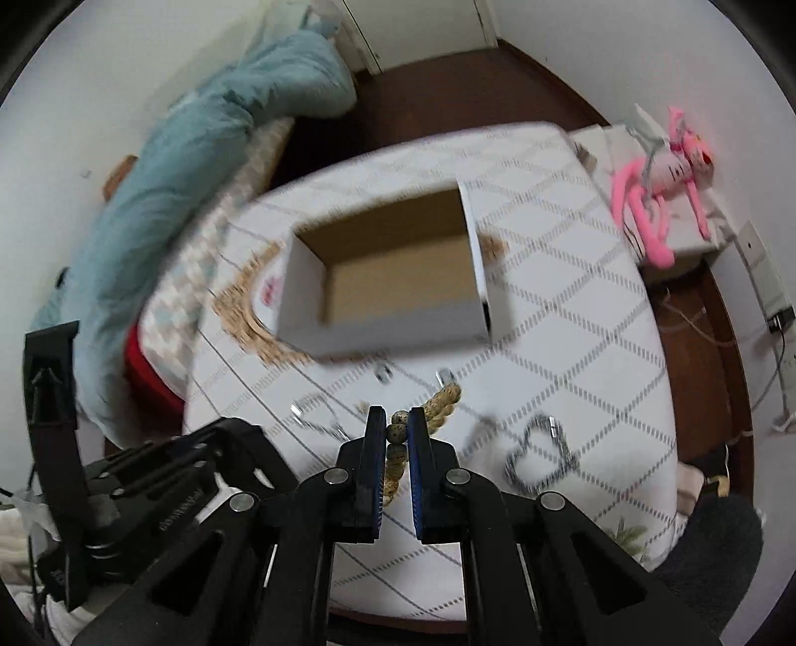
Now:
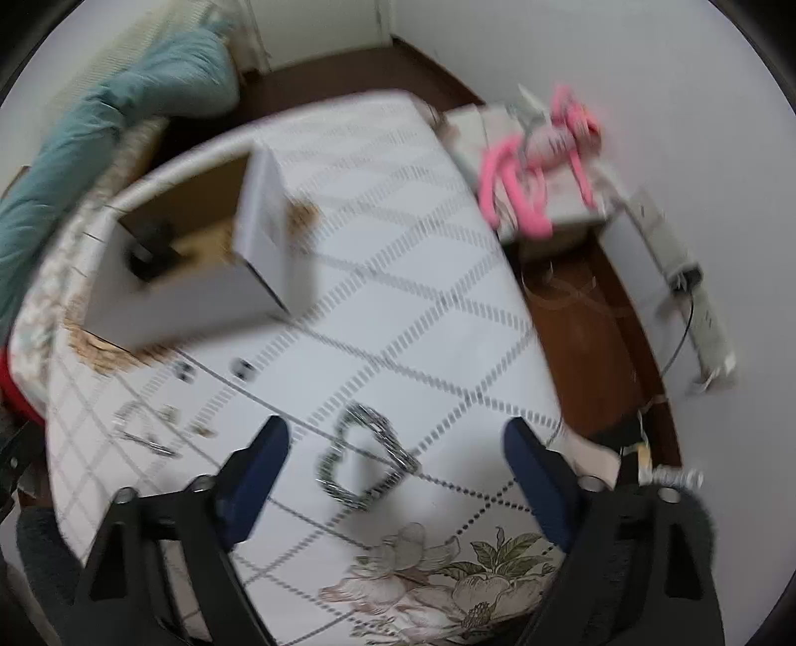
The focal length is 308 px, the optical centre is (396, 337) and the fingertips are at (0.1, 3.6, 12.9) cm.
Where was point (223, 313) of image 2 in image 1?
[440, 331]
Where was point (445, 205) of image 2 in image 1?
[608, 252]
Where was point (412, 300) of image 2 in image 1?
[586, 335]
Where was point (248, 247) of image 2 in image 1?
[483, 288]
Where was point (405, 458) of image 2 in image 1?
[571, 458]
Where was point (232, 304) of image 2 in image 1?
[453, 325]
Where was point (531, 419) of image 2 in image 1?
[657, 437]
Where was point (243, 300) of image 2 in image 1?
[462, 325]
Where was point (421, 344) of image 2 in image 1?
[588, 370]
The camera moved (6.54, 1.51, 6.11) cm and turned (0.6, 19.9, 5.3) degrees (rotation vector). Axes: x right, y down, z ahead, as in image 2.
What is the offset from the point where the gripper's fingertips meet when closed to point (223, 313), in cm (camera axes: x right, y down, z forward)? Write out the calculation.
Match in image 1: (440, 331)
Lens distortion: too large to triangulate
Estimated depth ≈ 19.1 cm
Right of the camera ≈ -12.1 cm
Down from the camera ≈ -1.7 cm
From the fingertips = (right, down, depth) − fingertips = (-12.1, -1.7, 19.1) − (0.1, 3.6, 12.9) = (-12.2, -5.3, 6.2) cm
Is that point where the fingertips would close? no
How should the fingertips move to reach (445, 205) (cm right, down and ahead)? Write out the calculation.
Match in image 1: (608, 252)
Lens distortion: too large to triangulate
Estimated depth ≈ 24.3 cm
Right of the camera ≈ 4.2 cm
Down from the camera ≈ -11.3 cm
From the fingertips = (right, down, depth) − fingertips = (4.2, -11.3, 24.3) − (0.1, 3.6, 12.9) = (4.1, -14.9, 11.4) cm
Is that point where the fingertips would close? no
